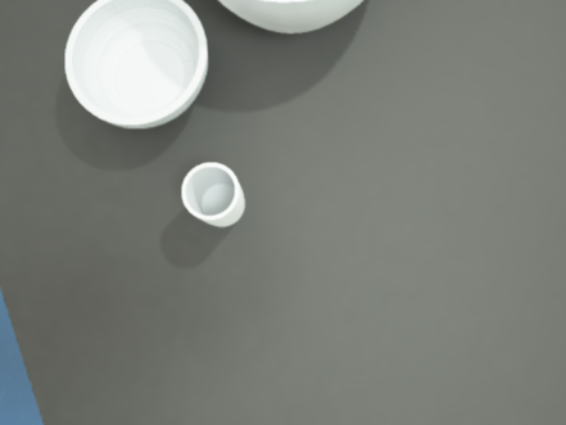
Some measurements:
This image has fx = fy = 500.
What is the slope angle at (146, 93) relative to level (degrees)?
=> 0 degrees
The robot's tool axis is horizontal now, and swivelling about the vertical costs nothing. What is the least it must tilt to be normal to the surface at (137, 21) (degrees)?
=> 36 degrees
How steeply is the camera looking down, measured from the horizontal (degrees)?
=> 80 degrees
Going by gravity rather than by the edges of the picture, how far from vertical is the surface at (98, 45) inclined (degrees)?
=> 31 degrees
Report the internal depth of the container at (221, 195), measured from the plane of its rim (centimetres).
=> 4.1 cm
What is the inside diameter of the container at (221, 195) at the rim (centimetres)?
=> 3.1 cm
